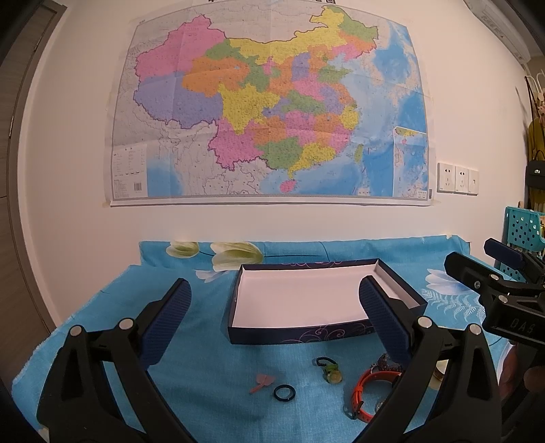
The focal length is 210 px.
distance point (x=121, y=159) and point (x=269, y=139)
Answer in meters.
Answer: About 0.408 meters
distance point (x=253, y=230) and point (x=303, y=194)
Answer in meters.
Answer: About 0.143 meters
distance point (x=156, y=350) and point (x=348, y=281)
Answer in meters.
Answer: About 0.386 meters
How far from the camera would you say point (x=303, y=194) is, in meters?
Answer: About 0.478 meters
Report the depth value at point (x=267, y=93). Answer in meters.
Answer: About 0.422 meters
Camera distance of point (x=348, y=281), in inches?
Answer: About 15.3 inches
